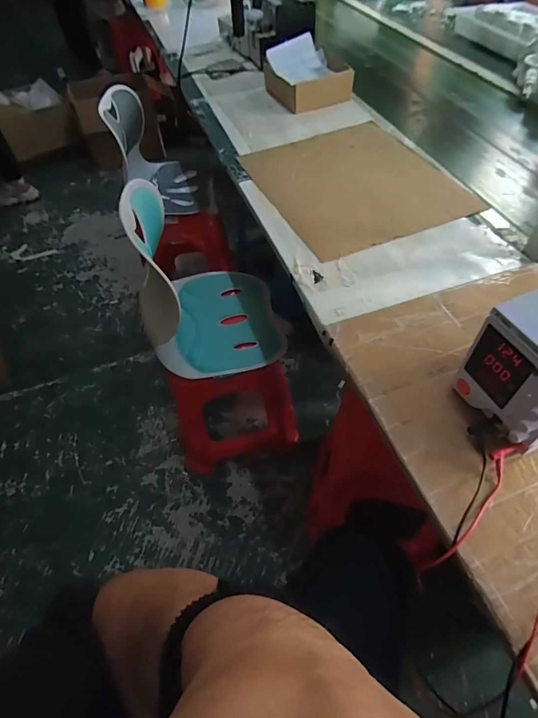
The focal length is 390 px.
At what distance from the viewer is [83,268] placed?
1.991m

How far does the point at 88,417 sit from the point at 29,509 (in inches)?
13.50

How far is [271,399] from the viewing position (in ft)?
3.594

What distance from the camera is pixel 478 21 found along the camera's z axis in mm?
1350

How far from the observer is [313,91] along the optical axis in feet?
3.551

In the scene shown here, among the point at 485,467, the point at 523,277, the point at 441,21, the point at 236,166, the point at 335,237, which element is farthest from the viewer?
the point at 441,21

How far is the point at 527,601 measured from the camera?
36.0 cm

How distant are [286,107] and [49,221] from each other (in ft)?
5.367

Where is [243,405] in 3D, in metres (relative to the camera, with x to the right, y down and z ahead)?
(-0.085, 0.169, 1.346)

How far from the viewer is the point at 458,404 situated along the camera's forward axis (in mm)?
503

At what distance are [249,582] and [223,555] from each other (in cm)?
10.7

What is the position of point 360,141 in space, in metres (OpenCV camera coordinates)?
(0.225, -0.522, 0.982)

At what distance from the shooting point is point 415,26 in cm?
161.7

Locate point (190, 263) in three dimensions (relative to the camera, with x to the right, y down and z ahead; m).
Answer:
(-0.366, -0.439, 1.894)

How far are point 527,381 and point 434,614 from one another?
0.857 meters

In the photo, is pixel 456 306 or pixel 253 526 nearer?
pixel 456 306

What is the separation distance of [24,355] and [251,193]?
1.278 m

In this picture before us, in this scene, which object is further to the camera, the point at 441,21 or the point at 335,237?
the point at 441,21

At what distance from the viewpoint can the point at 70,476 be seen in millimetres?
1270

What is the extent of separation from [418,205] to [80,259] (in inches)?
68.97

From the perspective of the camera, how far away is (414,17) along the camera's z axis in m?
1.663

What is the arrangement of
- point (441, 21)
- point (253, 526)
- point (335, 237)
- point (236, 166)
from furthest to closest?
point (441, 21) → point (253, 526) → point (236, 166) → point (335, 237)

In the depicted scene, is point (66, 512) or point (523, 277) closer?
point (523, 277)
